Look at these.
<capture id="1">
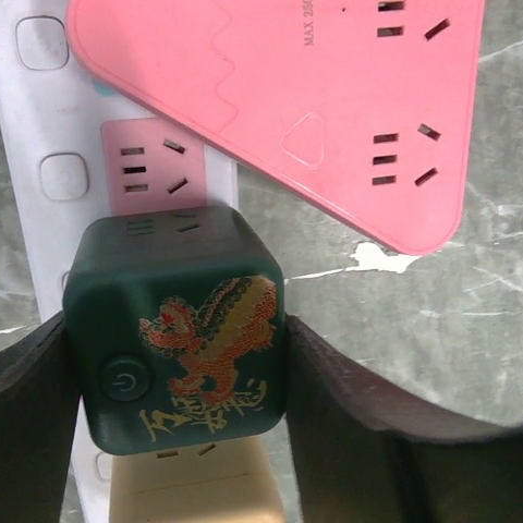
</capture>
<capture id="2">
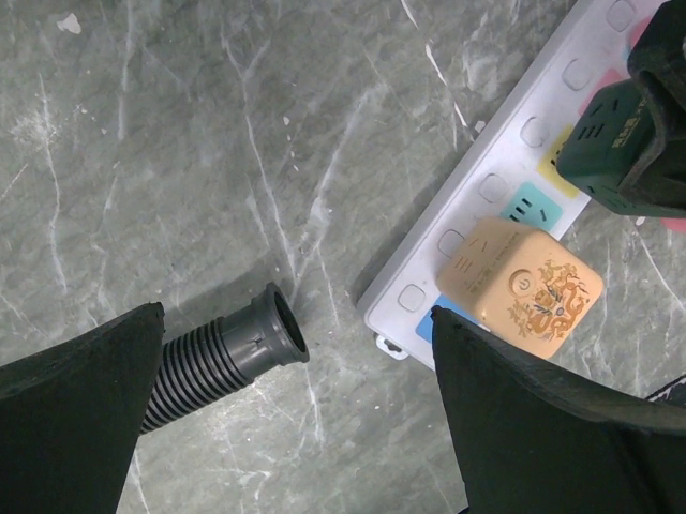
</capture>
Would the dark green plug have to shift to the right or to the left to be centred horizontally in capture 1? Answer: right
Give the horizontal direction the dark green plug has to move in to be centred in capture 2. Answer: left
